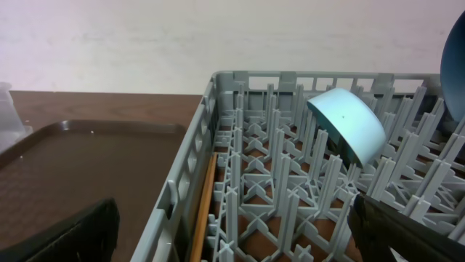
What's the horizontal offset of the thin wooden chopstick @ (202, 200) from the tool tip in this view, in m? For the thin wooden chopstick @ (202, 200): 0.035 metres left.
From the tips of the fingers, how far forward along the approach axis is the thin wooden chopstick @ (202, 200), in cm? 15.3 centimetres.
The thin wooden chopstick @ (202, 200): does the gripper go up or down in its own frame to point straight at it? In the tool frame, the vertical direction toward the thin wooden chopstick @ (202, 200) is down.
